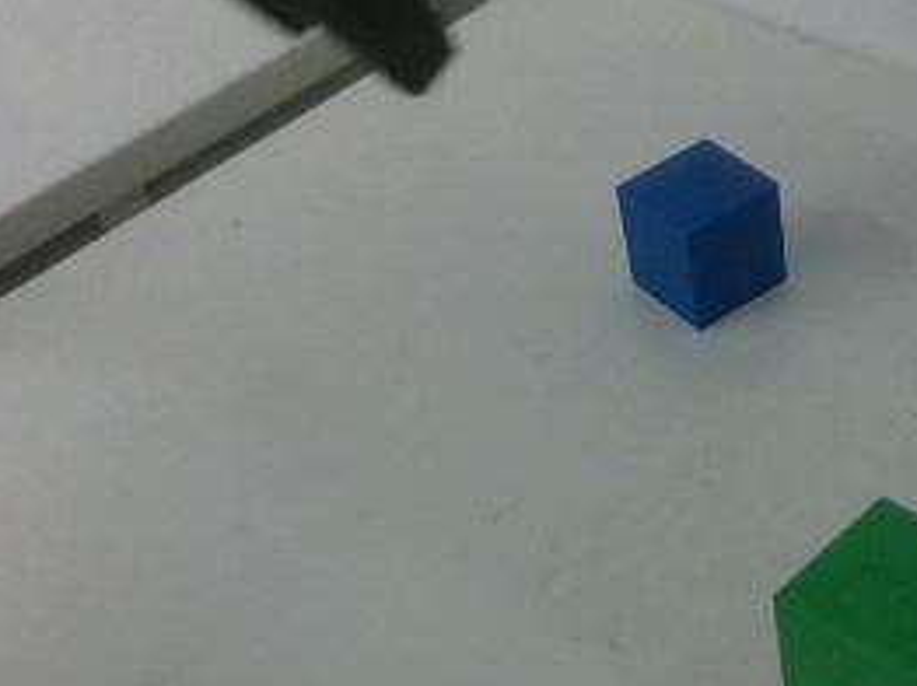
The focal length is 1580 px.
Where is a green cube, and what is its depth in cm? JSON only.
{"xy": [897, 607], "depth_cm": 43.5}
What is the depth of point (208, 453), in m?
0.665
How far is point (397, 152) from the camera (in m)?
0.803
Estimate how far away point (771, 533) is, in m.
0.598
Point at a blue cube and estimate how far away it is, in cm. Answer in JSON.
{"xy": [705, 236], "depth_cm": 65.6}
